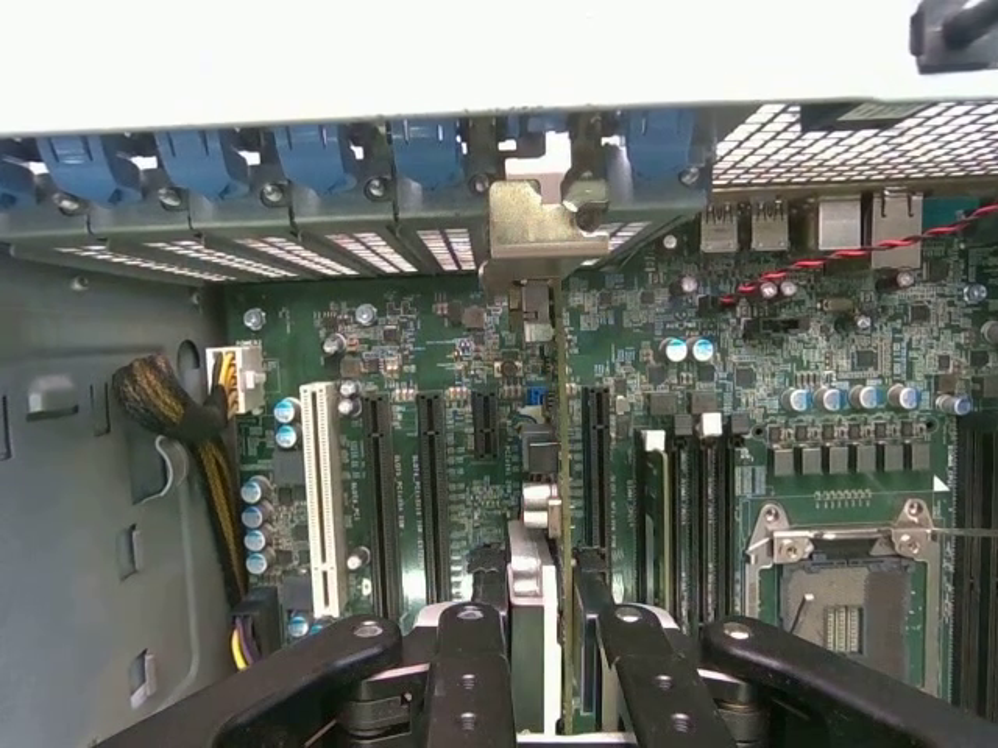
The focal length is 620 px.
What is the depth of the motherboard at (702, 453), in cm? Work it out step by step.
Actual span ≈ 28.2 cm
Edge pixels: (238, 435), (978, 464)
Apparent span = sqrt((978 - 238)^2 + (464 - 435)^2) = 741 px
Distance from the camera = focal length * actual span / apparent span = 620 * 28.2 / 741 = 23.6 cm
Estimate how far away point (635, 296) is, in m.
0.229
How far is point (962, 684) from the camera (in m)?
0.238
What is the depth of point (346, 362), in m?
0.229
